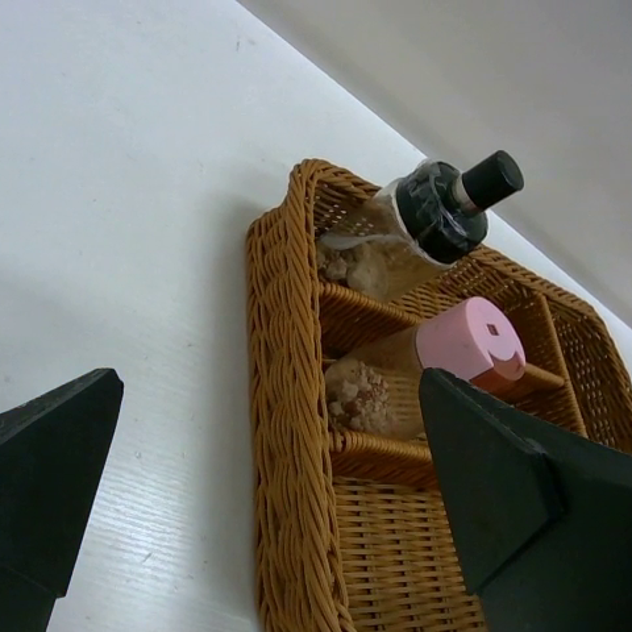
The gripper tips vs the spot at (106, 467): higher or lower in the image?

Higher

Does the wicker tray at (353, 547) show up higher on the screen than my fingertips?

No

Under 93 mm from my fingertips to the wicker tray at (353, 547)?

No

